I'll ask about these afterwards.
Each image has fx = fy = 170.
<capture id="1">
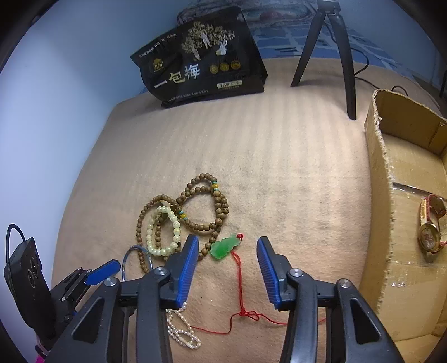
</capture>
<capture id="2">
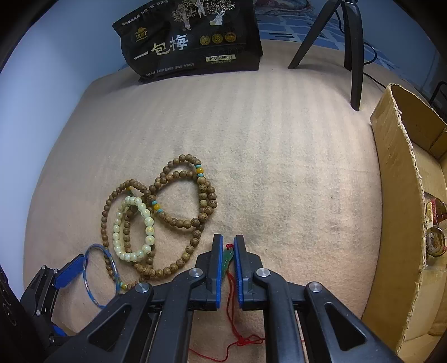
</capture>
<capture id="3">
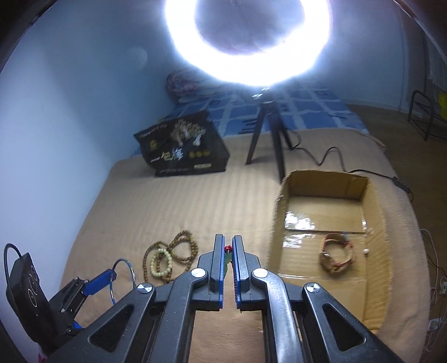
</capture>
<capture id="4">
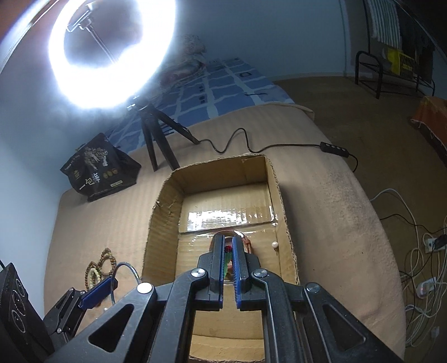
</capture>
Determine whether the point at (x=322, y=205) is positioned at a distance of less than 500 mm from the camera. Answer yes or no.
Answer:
Yes.
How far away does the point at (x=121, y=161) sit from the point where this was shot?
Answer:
Roughly 359 mm from the viewpoint.
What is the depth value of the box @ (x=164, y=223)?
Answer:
Roughly 254 mm.
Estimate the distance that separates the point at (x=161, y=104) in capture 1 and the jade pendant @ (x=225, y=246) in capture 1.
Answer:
Best guess: 345 mm.
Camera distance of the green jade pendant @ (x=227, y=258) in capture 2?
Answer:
Roughly 119 mm from the viewpoint.
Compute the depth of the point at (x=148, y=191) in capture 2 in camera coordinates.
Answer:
It's about 143 mm away.
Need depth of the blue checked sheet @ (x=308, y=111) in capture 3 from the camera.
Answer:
Maybe 567 mm.
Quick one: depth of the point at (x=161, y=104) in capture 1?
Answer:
Approximately 339 mm.
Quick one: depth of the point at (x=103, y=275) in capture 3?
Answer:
The camera is 168 mm from the point at (x=103, y=275) in capture 3.
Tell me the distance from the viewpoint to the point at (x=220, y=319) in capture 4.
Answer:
Estimated at 180 mm.
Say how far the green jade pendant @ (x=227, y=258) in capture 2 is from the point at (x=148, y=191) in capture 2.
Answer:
The distance is about 89 mm.
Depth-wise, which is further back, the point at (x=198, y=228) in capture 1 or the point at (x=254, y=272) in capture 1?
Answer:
Farther: the point at (x=198, y=228) in capture 1
